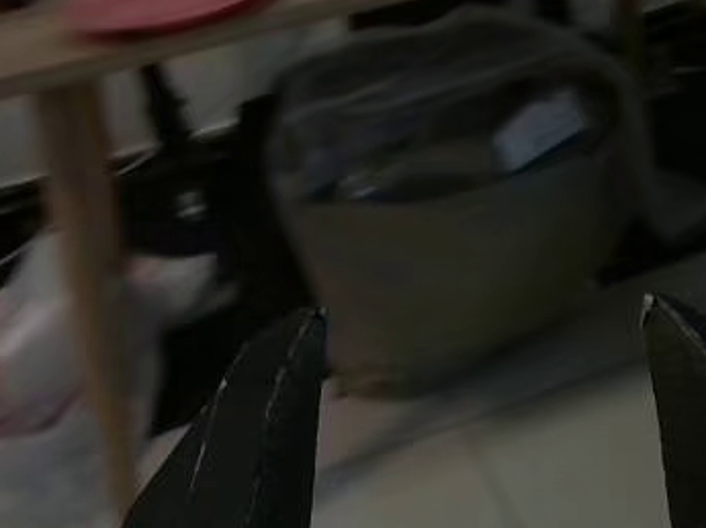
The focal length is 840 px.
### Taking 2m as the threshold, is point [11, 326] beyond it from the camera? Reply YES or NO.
NO

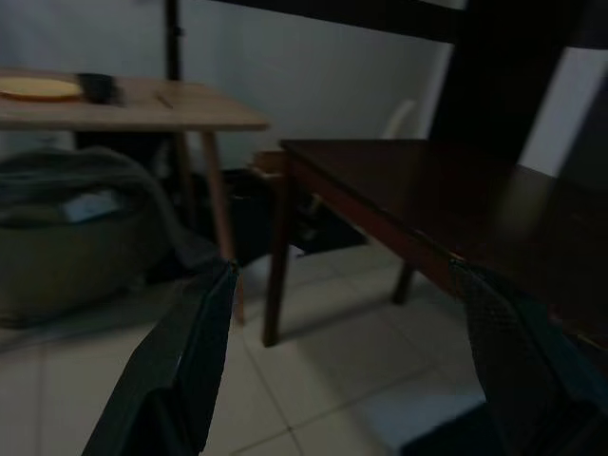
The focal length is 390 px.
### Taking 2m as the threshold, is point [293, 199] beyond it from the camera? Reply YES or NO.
NO

